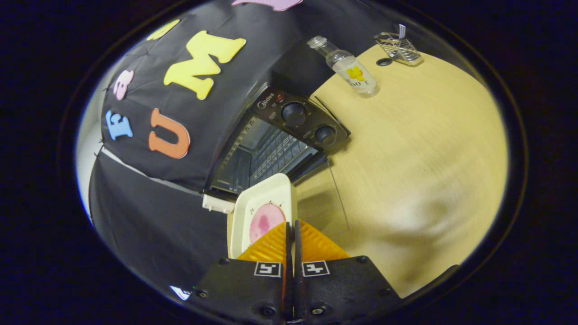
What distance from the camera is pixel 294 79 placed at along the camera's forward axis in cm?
48.1

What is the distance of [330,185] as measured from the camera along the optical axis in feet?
0.906

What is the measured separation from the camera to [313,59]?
0.409m

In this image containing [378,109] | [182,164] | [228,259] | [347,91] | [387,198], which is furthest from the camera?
[182,164]

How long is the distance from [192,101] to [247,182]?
0.489m

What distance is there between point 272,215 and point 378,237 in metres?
0.162

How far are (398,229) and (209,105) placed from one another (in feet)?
2.451

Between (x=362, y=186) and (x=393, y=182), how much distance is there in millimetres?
57

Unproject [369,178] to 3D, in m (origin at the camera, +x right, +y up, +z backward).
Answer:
(0.133, -0.023, -0.215)

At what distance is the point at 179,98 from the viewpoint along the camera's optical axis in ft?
1.465

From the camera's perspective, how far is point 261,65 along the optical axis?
420 mm

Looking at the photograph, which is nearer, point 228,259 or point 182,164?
point 228,259

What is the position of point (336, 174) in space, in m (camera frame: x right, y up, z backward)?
(0.092, -0.021, -0.274)

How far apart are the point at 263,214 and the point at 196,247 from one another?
1132 mm

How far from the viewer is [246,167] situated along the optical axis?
49.7 centimetres

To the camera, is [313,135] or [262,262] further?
[313,135]

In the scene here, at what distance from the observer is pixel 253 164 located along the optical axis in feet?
1.637

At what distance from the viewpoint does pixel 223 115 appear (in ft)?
1.848

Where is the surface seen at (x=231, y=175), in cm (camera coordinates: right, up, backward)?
(-18.1, -3.6, -42.6)

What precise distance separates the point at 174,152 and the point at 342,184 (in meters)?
0.891

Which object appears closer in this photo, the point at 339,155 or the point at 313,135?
the point at 313,135

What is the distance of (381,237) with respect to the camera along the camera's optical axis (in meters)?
0.156

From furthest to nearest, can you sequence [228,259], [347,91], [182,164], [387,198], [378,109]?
[182,164] > [347,91] > [378,109] > [387,198] > [228,259]
